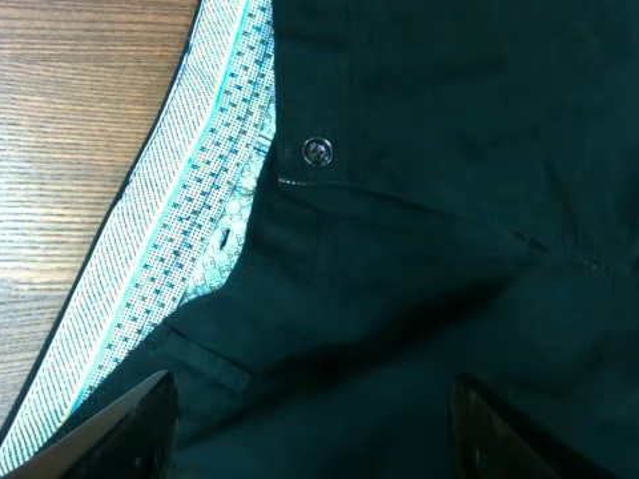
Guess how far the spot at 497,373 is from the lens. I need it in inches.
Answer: Its depth is about 9.3 inches.
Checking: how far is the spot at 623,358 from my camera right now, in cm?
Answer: Depth: 25.7 centimeters.
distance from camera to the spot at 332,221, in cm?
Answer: It's roughly 21.4 centimeters from the lens.
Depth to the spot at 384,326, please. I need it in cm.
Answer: That's 22.2 centimeters.
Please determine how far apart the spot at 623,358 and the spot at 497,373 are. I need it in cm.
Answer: It comes to 8.8 centimeters.
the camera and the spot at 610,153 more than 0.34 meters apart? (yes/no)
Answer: no
